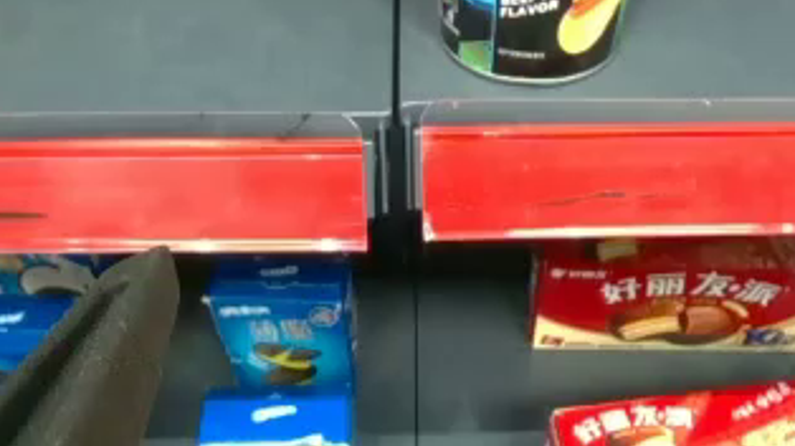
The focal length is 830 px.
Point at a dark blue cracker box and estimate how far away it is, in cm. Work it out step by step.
Pixel: (277, 295)
Endpoints: (216, 321), (353, 321)
Apparent size = 353 - 216 = 137 px
Physical size ~ 9.9 cm
Depth = focal length * physical size / apparent size = 830 * 9.9 / 137 = 60.0 cm
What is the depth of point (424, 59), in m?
0.310
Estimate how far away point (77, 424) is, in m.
0.089
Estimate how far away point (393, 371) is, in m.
0.715
